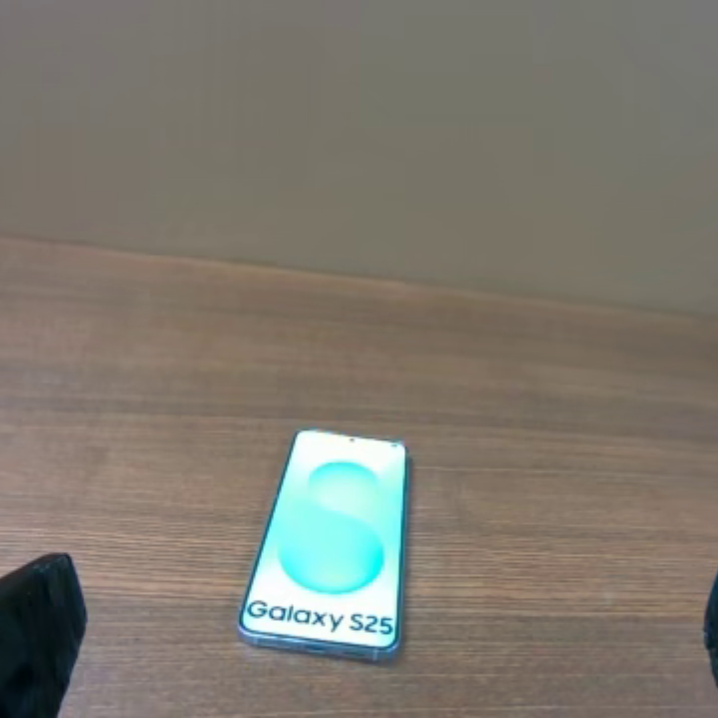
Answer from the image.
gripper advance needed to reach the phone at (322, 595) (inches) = 6
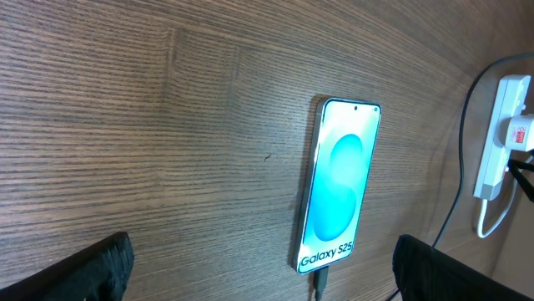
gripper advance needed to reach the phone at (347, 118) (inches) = 5
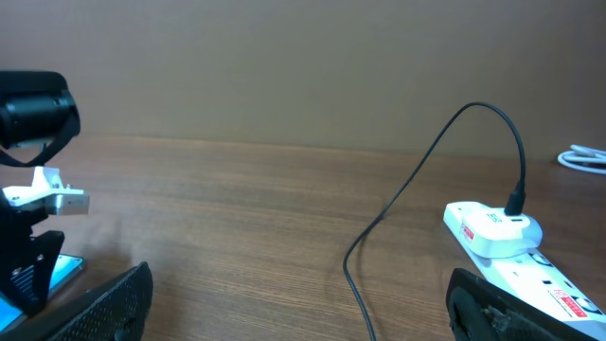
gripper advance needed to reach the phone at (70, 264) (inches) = 8
